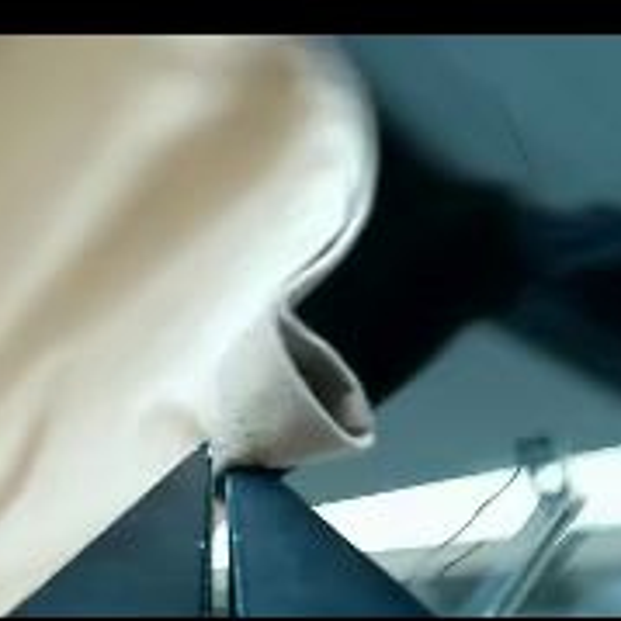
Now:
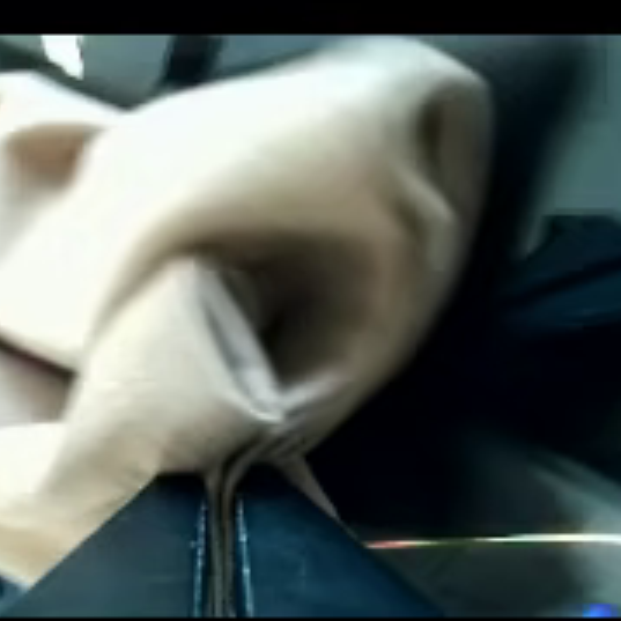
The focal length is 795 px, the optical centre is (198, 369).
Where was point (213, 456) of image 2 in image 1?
moved
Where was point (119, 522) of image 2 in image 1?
on the gripper
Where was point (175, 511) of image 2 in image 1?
on the gripper
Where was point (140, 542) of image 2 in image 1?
on the gripper
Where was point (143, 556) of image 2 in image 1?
on the gripper
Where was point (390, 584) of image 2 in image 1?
on the gripper
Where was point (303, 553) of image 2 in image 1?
on the gripper
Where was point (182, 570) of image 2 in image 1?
on the gripper
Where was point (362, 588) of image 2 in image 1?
on the gripper
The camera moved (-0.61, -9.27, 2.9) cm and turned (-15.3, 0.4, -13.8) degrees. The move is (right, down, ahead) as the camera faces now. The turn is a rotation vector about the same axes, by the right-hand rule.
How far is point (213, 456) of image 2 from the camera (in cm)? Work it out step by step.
In image 1: it moved, so can't triangulate
Depth ≈ 13.6 cm
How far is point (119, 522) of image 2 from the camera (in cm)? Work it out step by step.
In image 1: it moves with the camera, so can't triangulate
Depth ≈ 12.4 cm
